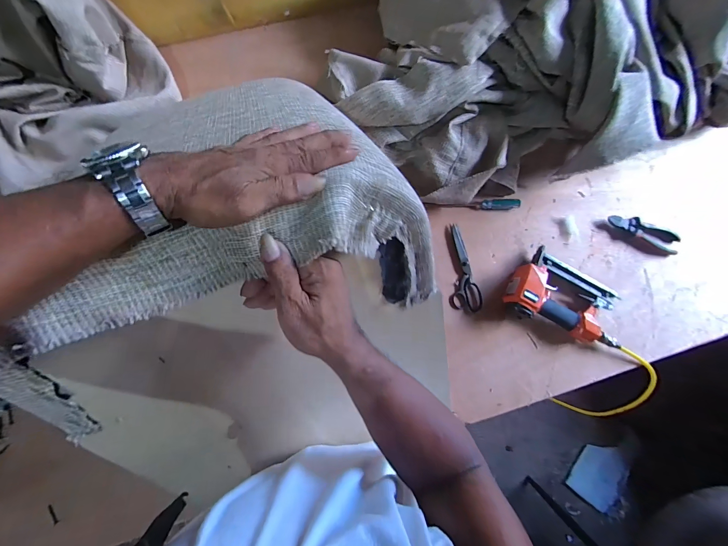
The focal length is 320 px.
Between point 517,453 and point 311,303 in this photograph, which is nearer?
point 311,303

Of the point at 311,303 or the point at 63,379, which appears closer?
the point at 311,303

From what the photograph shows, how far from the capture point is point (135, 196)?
221mm

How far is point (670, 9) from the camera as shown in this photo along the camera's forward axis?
63.4 centimetres

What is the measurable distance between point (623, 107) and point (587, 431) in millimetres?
1237

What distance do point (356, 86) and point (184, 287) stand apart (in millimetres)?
555

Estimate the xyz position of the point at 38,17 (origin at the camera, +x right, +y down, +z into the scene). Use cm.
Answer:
(-52.2, -41.0, 50.6)

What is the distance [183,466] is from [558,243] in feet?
2.696

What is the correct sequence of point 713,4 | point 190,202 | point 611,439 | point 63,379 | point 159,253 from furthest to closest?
point 611,439 → point 713,4 → point 63,379 → point 159,253 → point 190,202

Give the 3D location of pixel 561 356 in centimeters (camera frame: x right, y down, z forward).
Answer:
(41.8, 17.7, 66.6)

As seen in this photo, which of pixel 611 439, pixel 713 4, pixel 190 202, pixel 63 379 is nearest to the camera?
pixel 190 202

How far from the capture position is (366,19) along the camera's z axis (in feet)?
2.332

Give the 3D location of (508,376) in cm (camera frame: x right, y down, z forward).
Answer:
(30.4, 21.8, 66.4)

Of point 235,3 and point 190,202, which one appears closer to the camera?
point 190,202

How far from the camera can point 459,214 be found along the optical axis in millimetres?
711

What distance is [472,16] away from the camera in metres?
0.593

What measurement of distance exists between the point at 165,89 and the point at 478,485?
2.870ft

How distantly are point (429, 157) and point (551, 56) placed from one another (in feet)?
0.895

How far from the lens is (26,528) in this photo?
570 mm

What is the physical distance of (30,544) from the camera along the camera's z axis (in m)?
0.565

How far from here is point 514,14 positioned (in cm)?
58.1

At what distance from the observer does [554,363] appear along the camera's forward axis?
0.661m

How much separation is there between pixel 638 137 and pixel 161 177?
2.497ft
